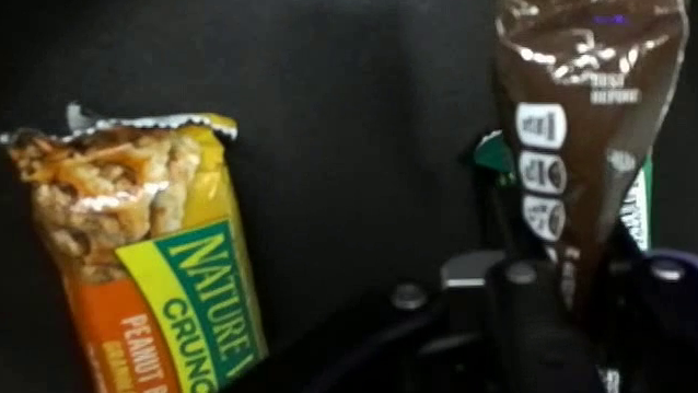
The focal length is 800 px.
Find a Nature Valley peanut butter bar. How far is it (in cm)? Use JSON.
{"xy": [594, 19], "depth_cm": 12.9}
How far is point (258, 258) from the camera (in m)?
0.212
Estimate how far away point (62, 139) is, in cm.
17.5
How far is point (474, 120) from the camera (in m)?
0.223
